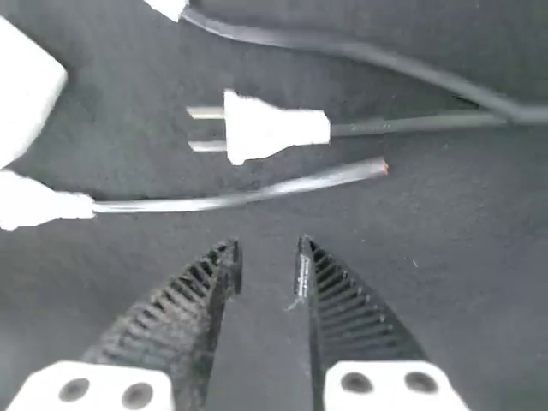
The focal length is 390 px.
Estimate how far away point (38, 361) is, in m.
0.228
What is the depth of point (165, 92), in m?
0.154
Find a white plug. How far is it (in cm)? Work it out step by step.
Position in the image: (261, 128)
Opposite edges: (251, 158), (263, 101)
Span in pixels = √((263 - 251)² + (158 - 101)²) = 58 px
Real span ≈ 2.3 cm
Depth = focal length × real span / span in pixels = 390 × 2.3 / 58 = 15.5 cm
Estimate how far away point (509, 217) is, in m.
0.167
